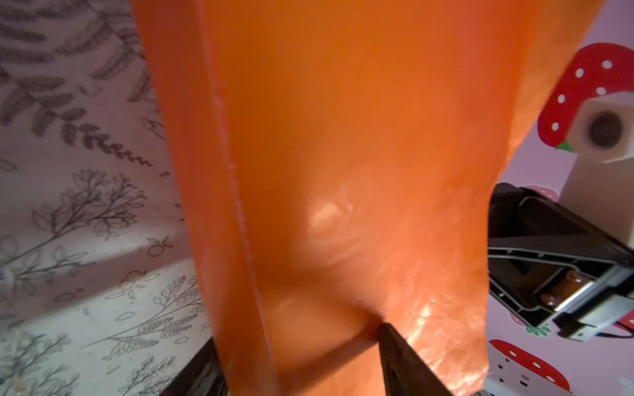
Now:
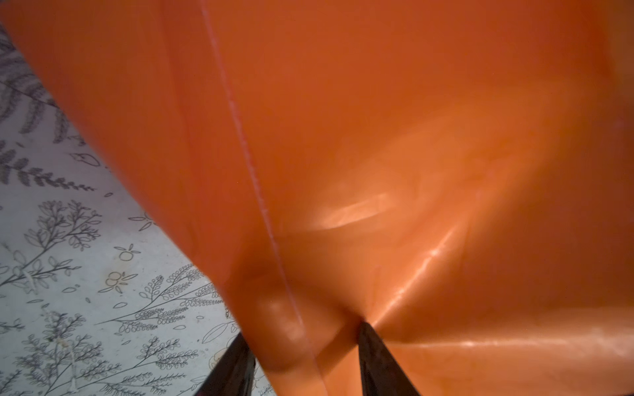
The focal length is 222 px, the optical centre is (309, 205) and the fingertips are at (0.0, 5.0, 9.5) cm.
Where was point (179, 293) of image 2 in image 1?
[195, 296]
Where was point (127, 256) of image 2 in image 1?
[157, 250]
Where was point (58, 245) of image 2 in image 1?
[77, 231]
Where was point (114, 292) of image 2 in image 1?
[124, 298]
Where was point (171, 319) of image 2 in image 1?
[176, 331]
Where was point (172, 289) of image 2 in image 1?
[190, 292]
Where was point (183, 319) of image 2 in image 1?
[188, 329]
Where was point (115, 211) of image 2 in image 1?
[164, 194]
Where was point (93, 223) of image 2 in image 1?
[134, 206]
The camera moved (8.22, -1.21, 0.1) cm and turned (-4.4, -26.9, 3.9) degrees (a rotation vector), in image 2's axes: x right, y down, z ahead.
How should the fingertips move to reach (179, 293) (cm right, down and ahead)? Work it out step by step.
In image 1: (195, 296)
Lens distortion: small
Without the rotation = (195, 296) rotated by (4.4, 26.9, -3.9) degrees = (314, 271)
Shift in x = 314 - 179 = 135 px
Pixels from centre = 314 - 309 = 5 px
Depth = (focal length * move right - pixels from centre * move ahead) / shift = (222 * 8.22 - 5 * 0.1) / 135 = (1824.84 - 0.5) / 135 = 1824.34 / 135 = 13.5 cm
Right of the camera ≈ -7.9 cm
Down from the camera ≈ 5.0 cm
Offset = (right, down, depth) - fingertips = (-7.9, 5.0, 13.5) - (0.0, 5.0, 9.5) = (-7.9, 0.0, 4.0) cm
Would closing now pinch that exact spot? no
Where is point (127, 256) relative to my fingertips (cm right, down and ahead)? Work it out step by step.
In image 1: (157, 250)
Lens distortion: small
Without the rotation = (157, 250) rotated by (4.4, 26.9, -3.9) degrees = (283, 232)
Shift in x = 283 - 127 = 156 px
Pixels from centre = 283 - 309 = -26 px
Depth = (focal length * move right - pixels from centre * move ahead) / shift = (222 * 8.22 - (-26) * 0.1) / 156 = (1824.84 - (-2.6)) / 156 = 1827.44 / 156 = 11.7 cm
Right of the camera ≈ -9.6 cm
Down from the camera ≈ 2.5 cm
Offset = (right, down, depth) - fingertips = (-9.6, 2.5, 11.7) - (0.0, 5.0, 9.5) = (-9.6, -2.5, 2.2) cm
Would closing now pinch that exact spot? no
